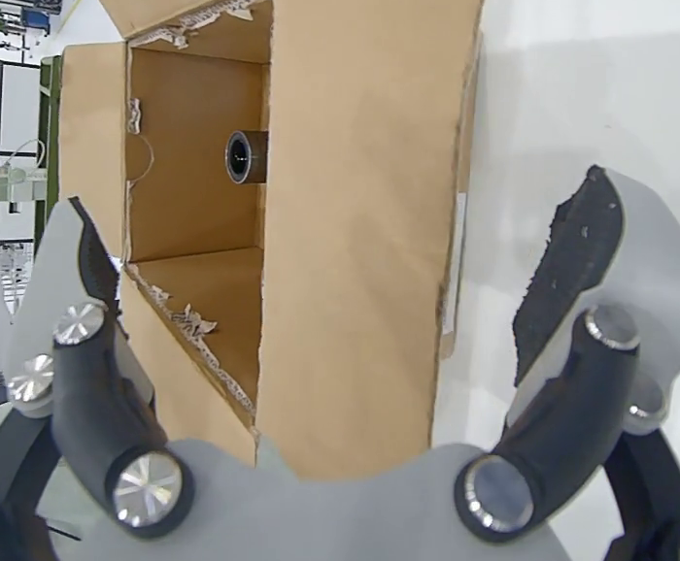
How far from the camera would you say point (564, 435) is? A rough figure will do. Spell it out.
=> Three inches
For point (593, 525) and point (303, 303), which is farther from the camera?
=> Point (593, 525)
What's the z-distance of point (629, 122) from the camera? A rough figure will do. Spell it out.
=> Nine inches
Distance from point (348, 348) to point (123, 159)? A rough figure will do. Spell it out.
=> Fifteen inches
How far away from the viewer does point (568, 476) sit? A rough figure will do. Spell it out.
=> Three inches
distance camera point (123, 159)
A rough figure will do. Spell it out.
=> Eighteen inches
